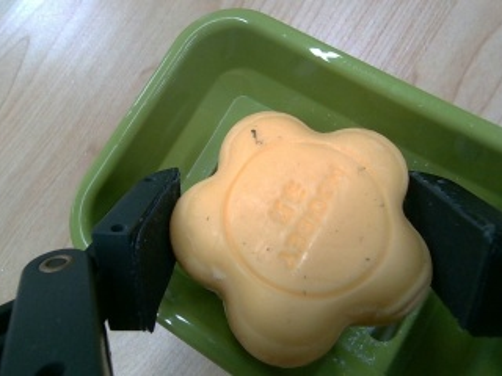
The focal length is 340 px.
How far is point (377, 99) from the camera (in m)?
0.100
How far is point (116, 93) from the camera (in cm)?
14.5
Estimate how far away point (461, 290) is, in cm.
6.8
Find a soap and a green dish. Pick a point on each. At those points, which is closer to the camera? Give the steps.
Soap: pixel (297, 240), depth ≈ 6.6 cm
Green dish: pixel (193, 97), depth ≈ 11.9 cm
Comparison: 6.6 < 11.9
Closer: soap
